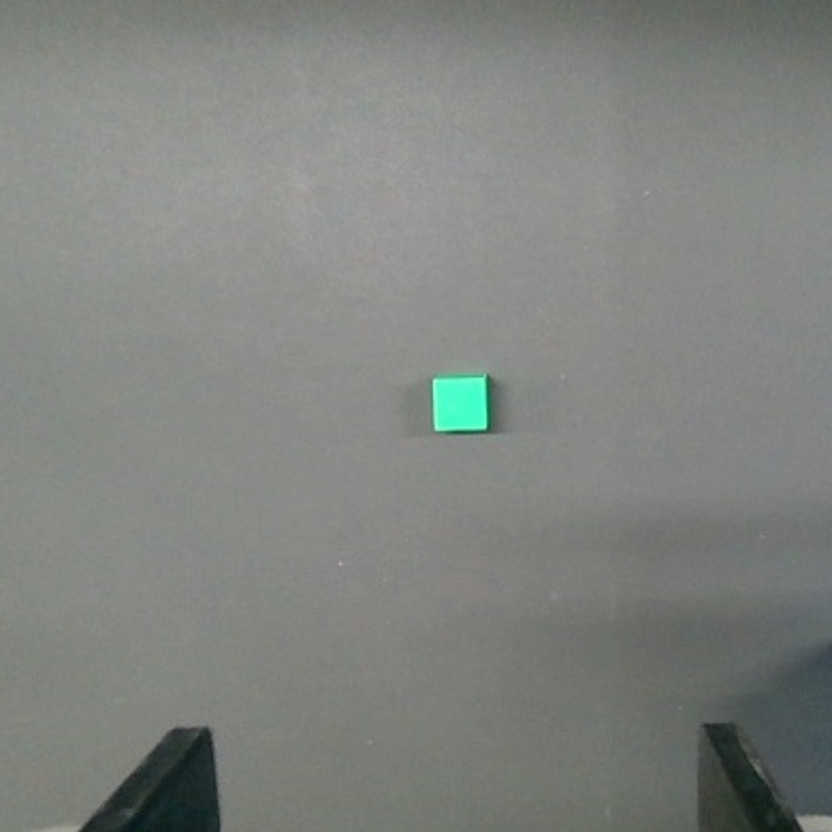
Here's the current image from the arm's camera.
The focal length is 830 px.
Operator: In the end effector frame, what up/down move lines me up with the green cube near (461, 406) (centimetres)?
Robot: Just 6.8 centimetres up.
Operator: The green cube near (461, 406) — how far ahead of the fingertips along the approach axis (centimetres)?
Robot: Around 42.2 centimetres forward.
